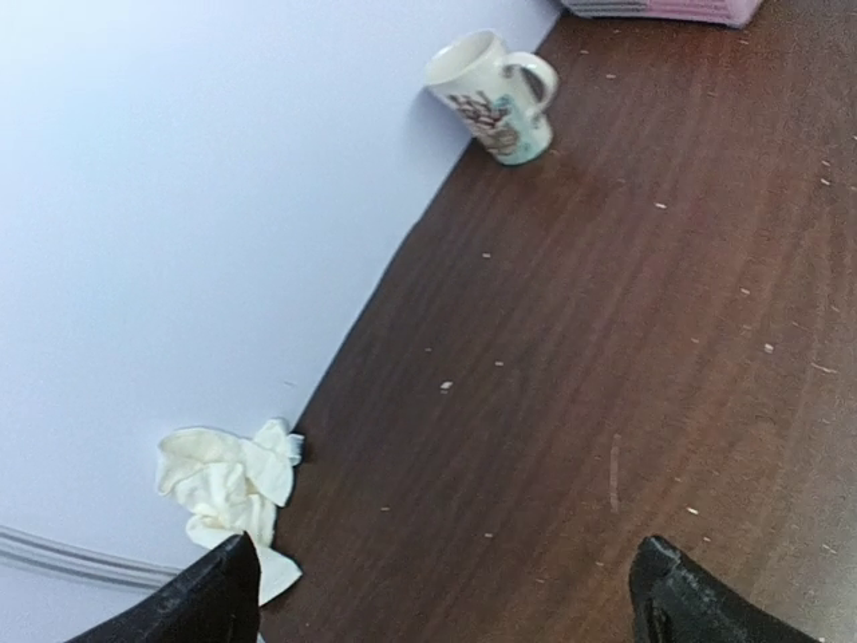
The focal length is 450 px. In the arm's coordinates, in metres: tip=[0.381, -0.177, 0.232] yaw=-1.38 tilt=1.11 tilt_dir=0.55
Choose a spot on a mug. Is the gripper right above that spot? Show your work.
Mug: at (474, 74)
Spot straight below the gripper: (645, 567)
Offset right in the picture ≈ -0.022 m
Offset up in the picture ≈ 0.401 m
Picture right, in the arm's axes = (cos(yaw), sin(yaw)) = (cos(-1.38), sin(-1.38)) = (0.190, -0.982)
Picture up, in the arm's axes = (-sin(yaw), cos(yaw)) = (0.982, 0.190)
Move = offset right · picture right + offset up · picture up = -0.022 · (0.190, -0.982) + 0.401 · (0.982, 0.190) = (0.390, 0.098) m
Target = tip + move = (0.381, -0.177) + (0.390, 0.098) = (0.771, -0.079) m
Length of the move = √(0.390² + 0.098²) = 0.402 m
Lined up (within 0.02 m)? 0.402 ≥ 0.02, so no
